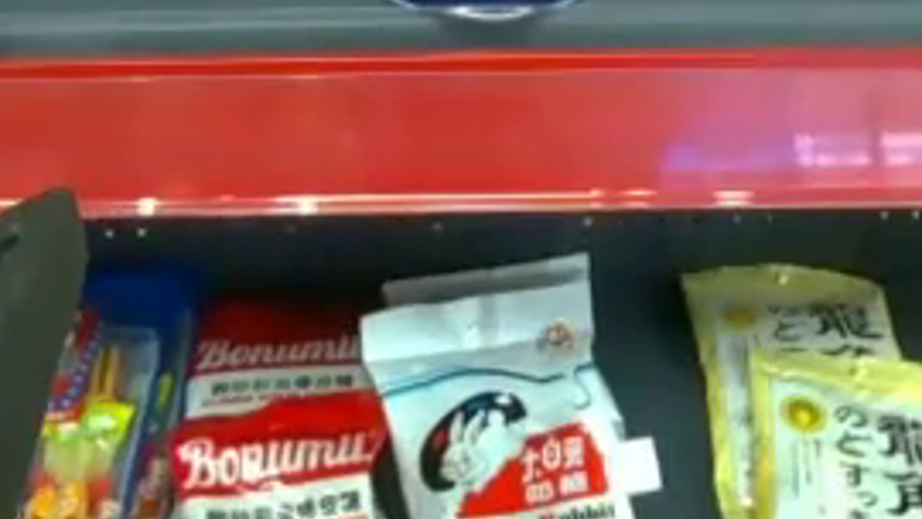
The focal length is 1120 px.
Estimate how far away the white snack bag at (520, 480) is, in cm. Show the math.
Actual size ~ 14.1 cm
Endpoints: (409, 499), (651, 459)
Apparent size = sqrt((651 - 409)**2 + (499 - 459)**2) = 245 px
Depth = focal length * actual size / apparent size = 1120 * 14.1 / 245 = 64.5 cm
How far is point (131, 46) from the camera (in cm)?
27.5
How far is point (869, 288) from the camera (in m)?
0.745
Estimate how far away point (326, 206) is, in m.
0.282
